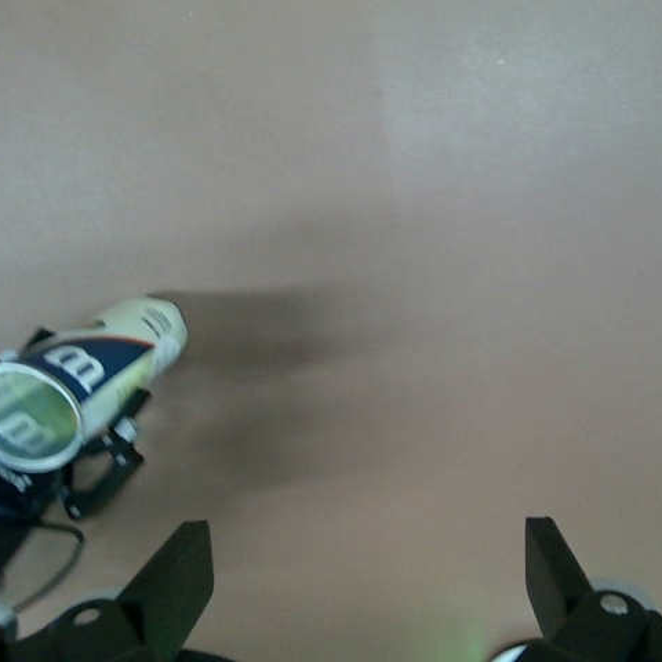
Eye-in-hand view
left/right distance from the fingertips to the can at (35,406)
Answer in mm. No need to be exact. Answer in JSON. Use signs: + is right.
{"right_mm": -264}
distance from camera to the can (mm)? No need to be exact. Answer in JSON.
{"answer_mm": 396}
